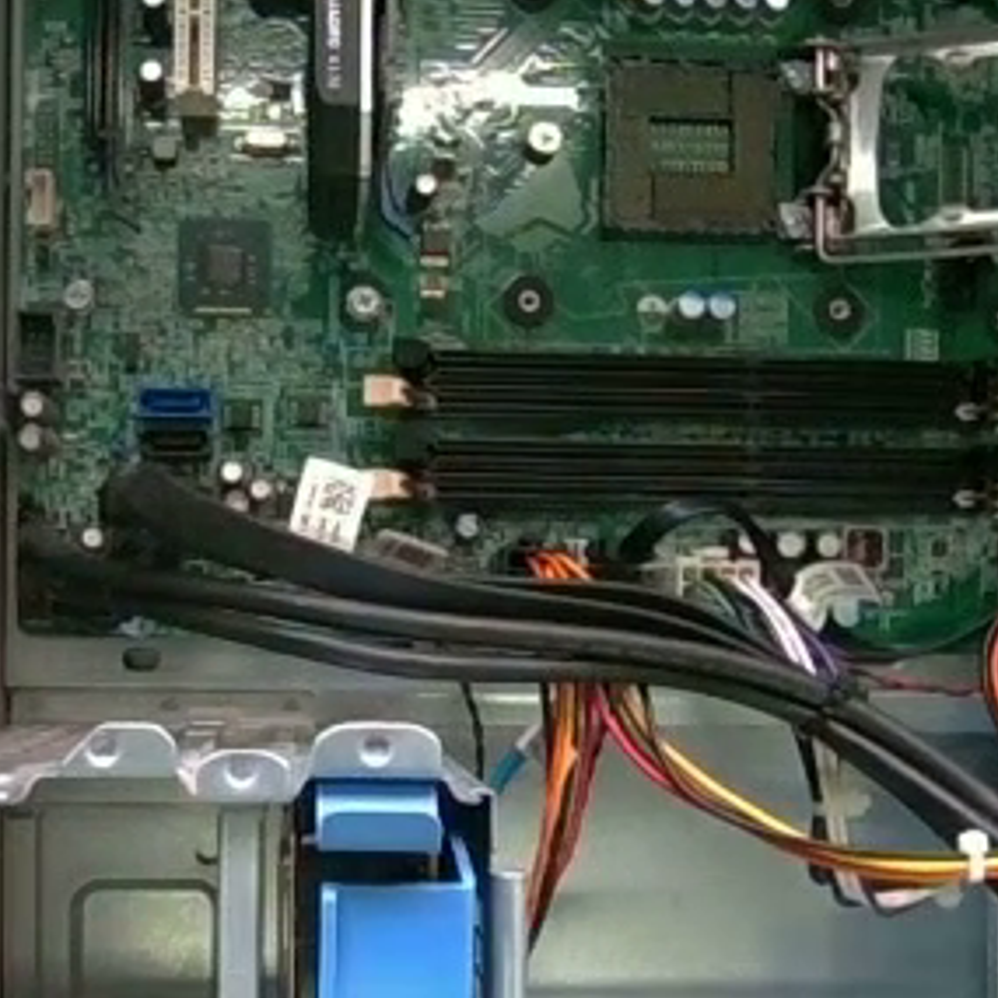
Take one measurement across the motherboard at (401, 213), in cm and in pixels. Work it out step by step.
True span ≈ 21.7 cm
Endpoints: (22, 208), (936, 221)
Span in pixels = √((936 − 22)² + (221 − 208)²) = 914 px
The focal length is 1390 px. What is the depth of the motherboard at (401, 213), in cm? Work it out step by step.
Depth = focal length × true span / span in pixels = 1390 × 21.7 / 914 = 33.0 cm
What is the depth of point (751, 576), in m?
0.308
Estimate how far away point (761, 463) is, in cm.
32.7
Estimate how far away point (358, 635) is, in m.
0.257
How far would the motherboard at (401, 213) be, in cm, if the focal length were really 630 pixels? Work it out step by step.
Depth = focal length × true span / span in pixels = 630 × 21.7 / 914 = 15.0 cm
